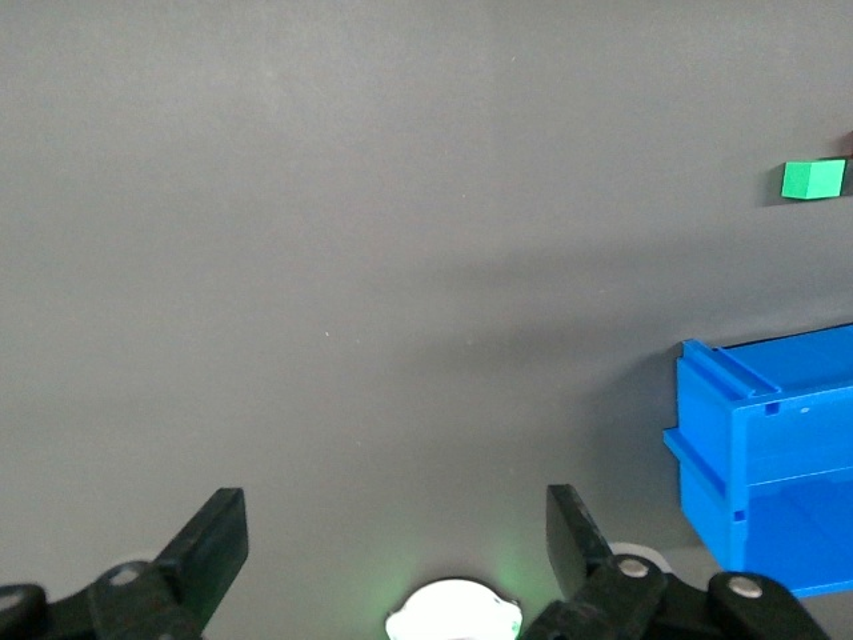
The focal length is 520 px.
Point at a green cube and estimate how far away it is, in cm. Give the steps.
Pixel: (813, 179)
Opposite edges: (813, 160), (813, 199)
Size in the image = 199 - 160 = 39 px
True size ~ 3.7 cm
Distance = focal length * true size / size in the image = 520 * 3.7 / 39 = 49.3 cm
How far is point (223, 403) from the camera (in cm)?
61.1
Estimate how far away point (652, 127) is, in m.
0.52
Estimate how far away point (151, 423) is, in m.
0.62
